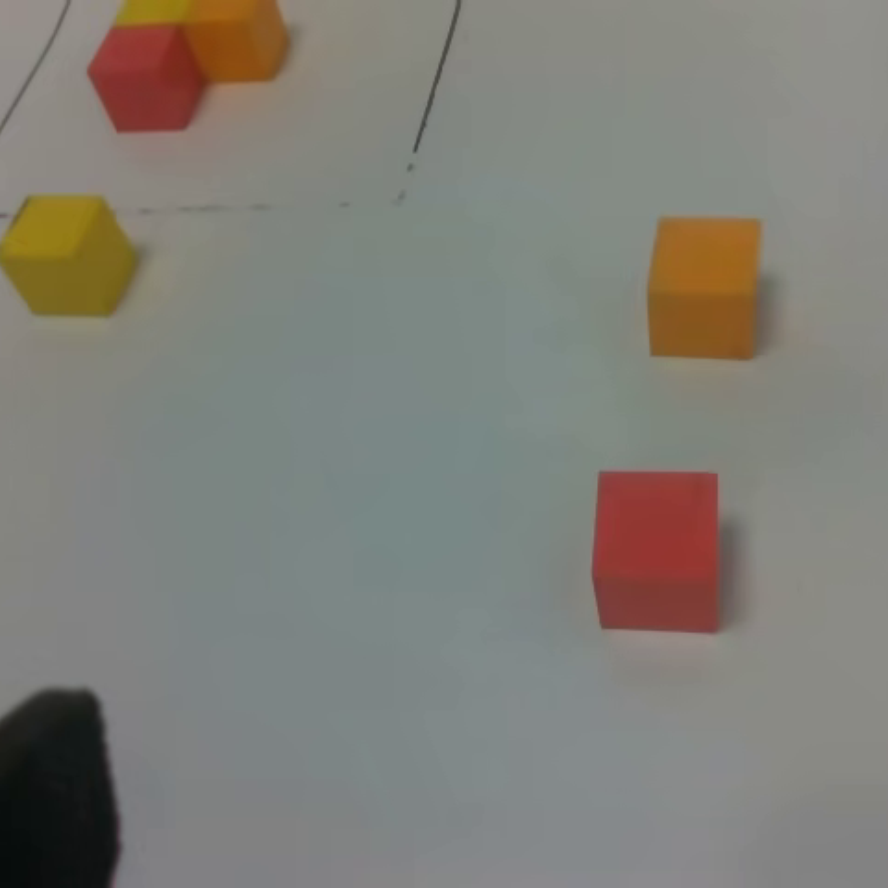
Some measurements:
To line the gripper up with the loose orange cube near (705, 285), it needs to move 9.4 cm right.
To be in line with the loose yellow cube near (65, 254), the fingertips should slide 17.1 cm left.
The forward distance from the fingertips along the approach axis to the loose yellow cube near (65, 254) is 39.9 cm.
